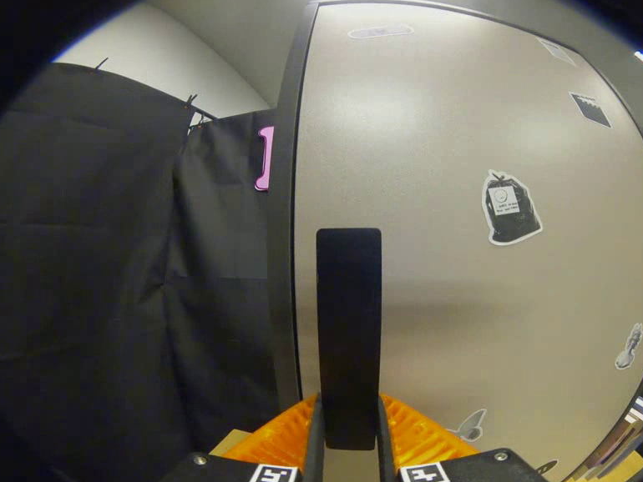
Tell me how wide the black vertical bar handle @ <349, 245> is. Answer in centimeters.
2.7 cm.
I'd like the distance from the camera to the black vertical bar handle @ <349, 245>. Answer in centimeters.
11.4 cm.
